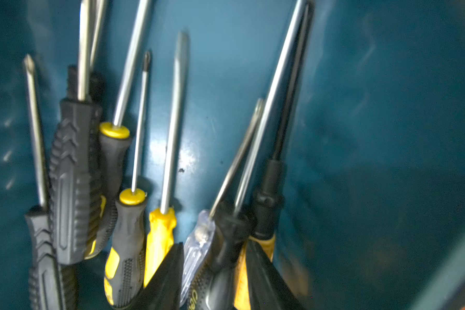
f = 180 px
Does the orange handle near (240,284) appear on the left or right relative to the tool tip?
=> right
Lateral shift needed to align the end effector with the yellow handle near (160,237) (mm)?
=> left: 35
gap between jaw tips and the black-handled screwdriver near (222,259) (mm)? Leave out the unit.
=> 9
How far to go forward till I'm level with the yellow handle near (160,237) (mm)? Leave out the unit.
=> 17
